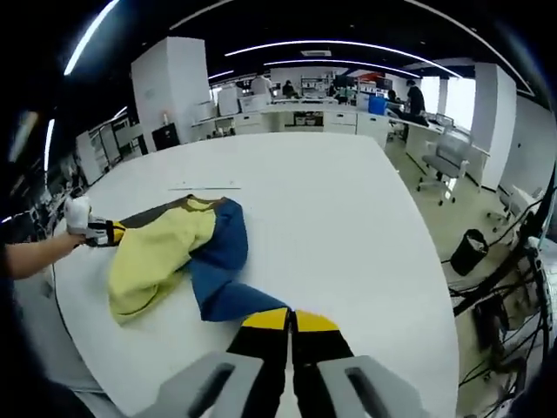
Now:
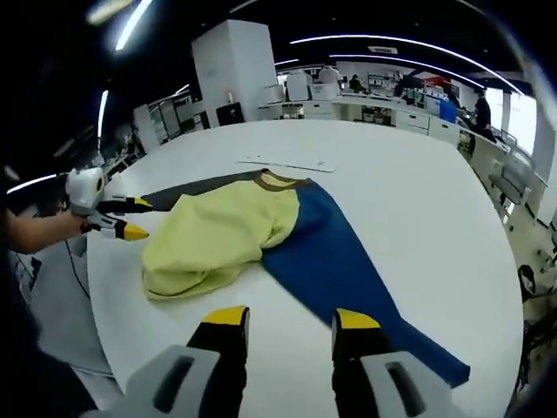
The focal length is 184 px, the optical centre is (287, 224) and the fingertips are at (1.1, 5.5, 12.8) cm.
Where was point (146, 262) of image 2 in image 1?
[114, 288]
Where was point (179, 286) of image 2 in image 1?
[140, 302]
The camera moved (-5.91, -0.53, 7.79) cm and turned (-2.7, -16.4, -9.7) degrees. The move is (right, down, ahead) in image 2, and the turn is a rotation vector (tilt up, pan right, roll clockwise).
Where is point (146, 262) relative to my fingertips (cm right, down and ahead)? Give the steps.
In image 1: (114, 288)
Lens distortion: too large to triangulate
Depth ≈ 18.6 cm
Right of the camera ≈ -18.5 cm
Down from the camera ≈ 5.0 cm
From the fingertips = (right, down, depth) − fingertips = (-18.5, 5.0, 18.6) − (1.1, 5.5, 12.8) = (-19.6, -0.5, 5.8) cm
Between the fingers? no
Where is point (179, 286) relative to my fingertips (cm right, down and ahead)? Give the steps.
In image 1: (140, 302)
Lens distortion: too large to triangulate
Depth ≈ 19.6 cm
Right of the camera ≈ -13.8 cm
Down from the camera ≈ 8.0 cm
From the fingertips = (right, down, depth) − fingertips = (-13.8, 8.0, 19.6) − (1.1, 5.5, 12.8) = (-14.9, 2.5, 6.8) cm
Between the fingers? no
